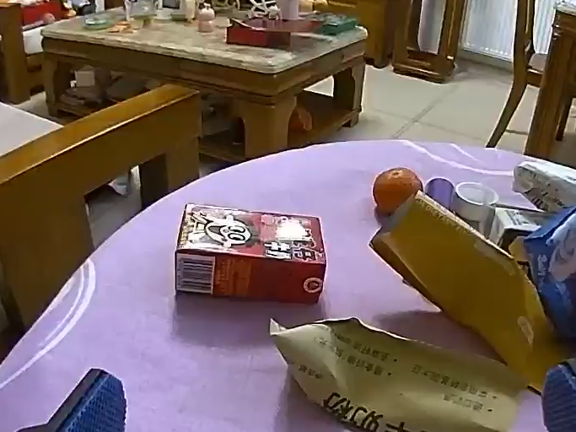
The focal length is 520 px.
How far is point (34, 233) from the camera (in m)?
0.79
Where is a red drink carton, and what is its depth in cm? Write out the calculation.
Location: (250, 254)
Opposite edges: (176, 247), (326, 262)
Size in pixels = √((326 - 176)² + (262 - 247)²) = 151 px
Actual size ≈ 8.8 cm
Depth = focal length × actual size / size in pixels = 520 × 8.8 / 151 = 30.3 cm
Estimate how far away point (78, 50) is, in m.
2.03
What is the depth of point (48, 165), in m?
0.78
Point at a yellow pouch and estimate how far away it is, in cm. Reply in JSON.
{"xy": [465, 279], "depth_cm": 29.0}
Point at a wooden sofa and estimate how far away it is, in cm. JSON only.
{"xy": [9, 212], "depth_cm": 73.4}
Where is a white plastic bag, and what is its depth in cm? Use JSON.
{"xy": [574, 186], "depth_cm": 30.7}
